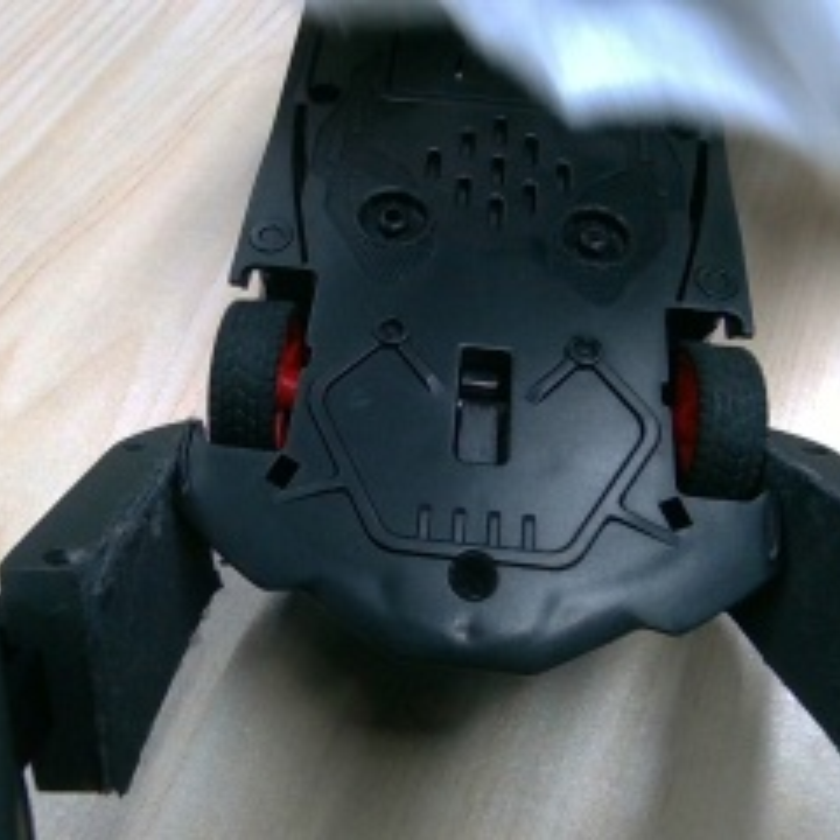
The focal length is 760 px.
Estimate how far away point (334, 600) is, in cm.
7.2
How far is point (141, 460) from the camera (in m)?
0.081
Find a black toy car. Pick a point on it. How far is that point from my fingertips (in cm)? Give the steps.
Where the fingertips would meet: at (460, 470), depth ≈ 11.4 cm
Black toy car: at (474, 467), depth ≈ 7.7 cm
Forward = object depth - fingertip depth = 7.7 - 11.4 = -3.7 cm
Right of the fingertips ≈ -0.2 cm
Down from the fingertips ≈ -0.3 cm
Straight-line distance = sqrt(forward^2 + right^2 + down^2) = sqrt((-3.7)^2 + (-0.2)^2 + (-0.3)^2) = 3.7 cm
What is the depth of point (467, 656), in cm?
7.0
